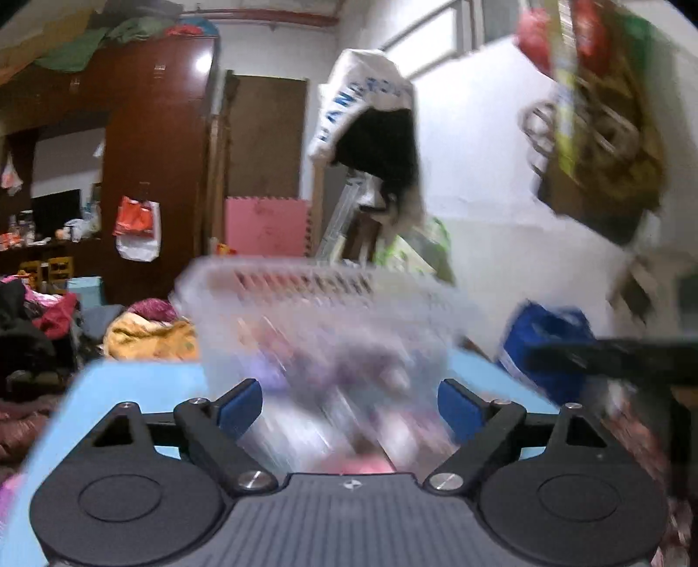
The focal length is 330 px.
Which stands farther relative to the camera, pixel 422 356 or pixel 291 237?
pixel 291 237

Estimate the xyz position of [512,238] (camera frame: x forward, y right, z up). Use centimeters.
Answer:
(87.2, 48.8, 21.6)

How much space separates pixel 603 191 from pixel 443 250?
80.2cm

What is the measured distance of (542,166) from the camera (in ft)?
1.70

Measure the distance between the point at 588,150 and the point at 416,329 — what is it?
0.47 m

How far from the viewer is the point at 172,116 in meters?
1.78

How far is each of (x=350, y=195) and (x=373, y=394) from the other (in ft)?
5.80

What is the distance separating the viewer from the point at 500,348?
782 millimetres

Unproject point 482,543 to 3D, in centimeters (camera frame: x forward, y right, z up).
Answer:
(4.3, 2.3, -4.0)

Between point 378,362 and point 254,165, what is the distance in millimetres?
2765

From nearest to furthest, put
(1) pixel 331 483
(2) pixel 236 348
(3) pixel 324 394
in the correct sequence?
1. (1) pixel 331 483
2. (2) pixel 236 348
3. (3) pixel 324 394

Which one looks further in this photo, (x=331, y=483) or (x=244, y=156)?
(x=244, y=156)

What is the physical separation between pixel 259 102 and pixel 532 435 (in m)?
3.11

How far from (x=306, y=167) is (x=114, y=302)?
200.4 cm

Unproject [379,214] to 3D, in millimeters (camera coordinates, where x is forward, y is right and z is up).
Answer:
(1504, 141, 456)

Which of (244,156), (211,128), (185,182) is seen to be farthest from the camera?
(244,156)

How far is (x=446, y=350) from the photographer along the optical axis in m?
0.31

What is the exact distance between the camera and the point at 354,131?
1.17 metres

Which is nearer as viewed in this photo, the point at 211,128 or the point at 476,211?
the point at 476,211

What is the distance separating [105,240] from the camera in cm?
187.3

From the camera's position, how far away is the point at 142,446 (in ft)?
0.21

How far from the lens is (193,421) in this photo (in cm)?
8.2

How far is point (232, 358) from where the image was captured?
24.7 centimetres
